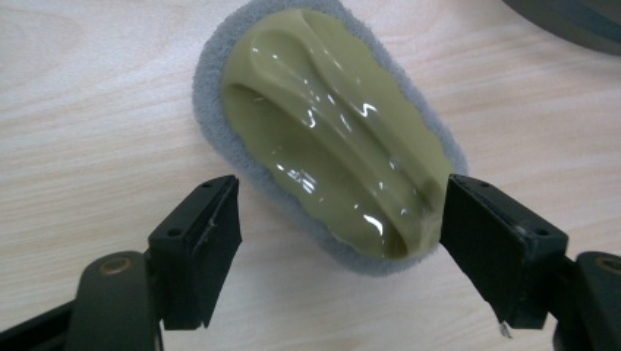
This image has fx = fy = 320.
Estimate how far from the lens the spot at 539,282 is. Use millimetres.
The camera is 68 millimetres from the spot at 539,282.
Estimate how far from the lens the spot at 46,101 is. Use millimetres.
The camera is 132 millimetres from the spot at 46,101.
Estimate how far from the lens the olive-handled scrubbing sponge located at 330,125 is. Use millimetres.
The camera is 91 millimetres from the olive-handled scrubbing sponge located at 330,125.
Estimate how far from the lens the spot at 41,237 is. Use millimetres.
The camera is 143 millimetres from the spot at 41,237.
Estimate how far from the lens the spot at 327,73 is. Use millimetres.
The camera is 90 millimetres from the spot at 327,73.
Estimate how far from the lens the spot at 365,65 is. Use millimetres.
The camera is 98 millimetres from the spot at 365,65.
